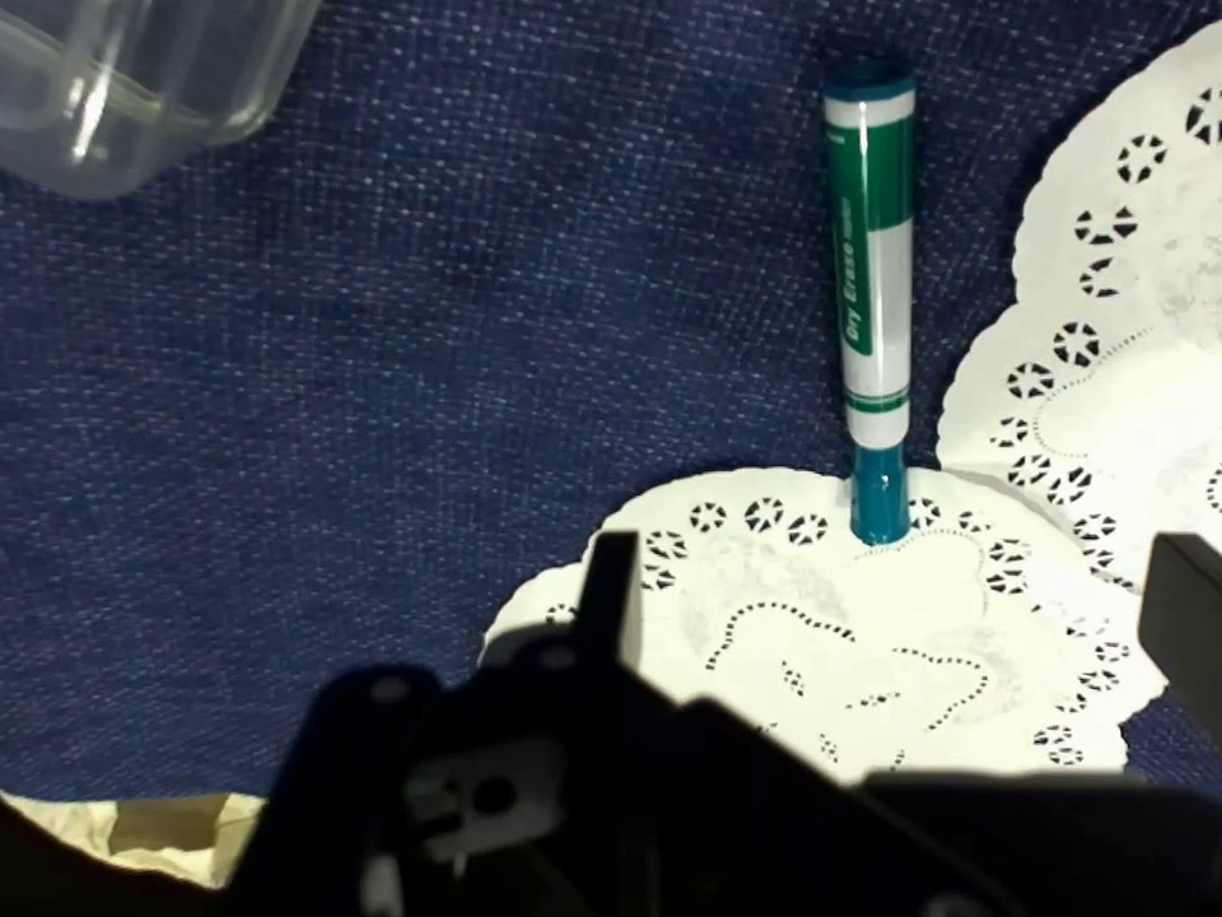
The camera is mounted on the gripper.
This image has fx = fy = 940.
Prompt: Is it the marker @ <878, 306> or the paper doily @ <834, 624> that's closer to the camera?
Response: That's the marker.

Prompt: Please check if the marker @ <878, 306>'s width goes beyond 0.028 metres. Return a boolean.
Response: false

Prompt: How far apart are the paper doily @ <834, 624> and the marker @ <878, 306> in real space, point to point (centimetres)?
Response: I get 12.9 centimetres.

